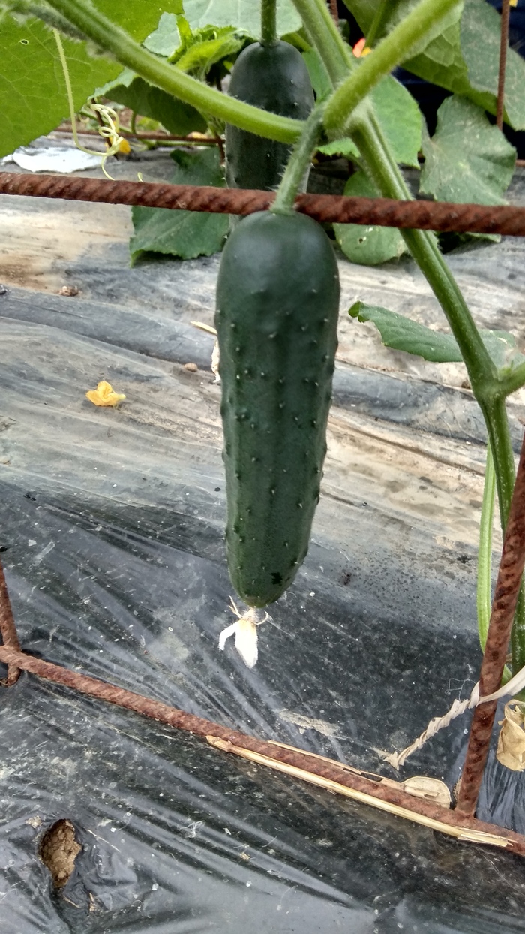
0.7 inches wide hole, the hanging cucumber seen at x=274, y=391 pass or not
Answer:
No
Compare the second cucumber seen at x=272, y=94 with the hanging cucumber seen at x=274, y=391: which one is closer to the camera?
Answer:
I'd say the hanging cucumber.
Let's figure out how wide the second cucumber seen at x=272, y=94 is.
Answer:
Close to 1.4 inches.
